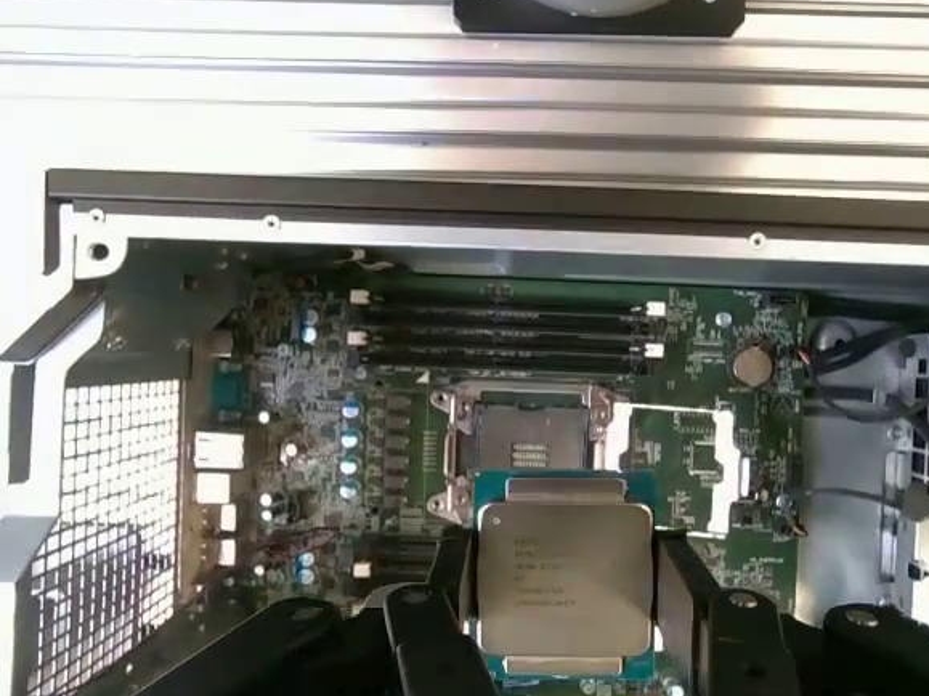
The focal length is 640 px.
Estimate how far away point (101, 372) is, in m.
0.226
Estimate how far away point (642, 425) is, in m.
0.332
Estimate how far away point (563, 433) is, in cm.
32.9
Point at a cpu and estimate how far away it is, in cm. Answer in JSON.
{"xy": [565, 589], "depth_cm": 15.6}
